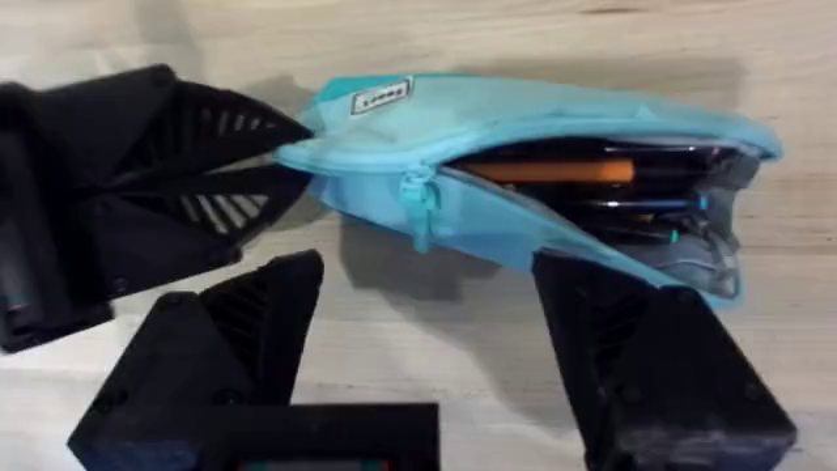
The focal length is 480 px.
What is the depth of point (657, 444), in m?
0.089
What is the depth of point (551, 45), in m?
0.267
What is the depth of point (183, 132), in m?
0.200
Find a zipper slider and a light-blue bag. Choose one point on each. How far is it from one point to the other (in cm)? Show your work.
Zipper slider: pixel (416, 190), depth ~ 19.7 cm
Light-blue bag: pixel (396, 124), depth ~ 21.5 cm
Offset across the image ~ 3.2 cm
Depth offset = 21.5 - 19.7 = 1.8 cm
Distance = sqrt(offset across the image**2 + depth offset**2) = sqrt(3.2**2 + 1.8**2) = 3.7 cm
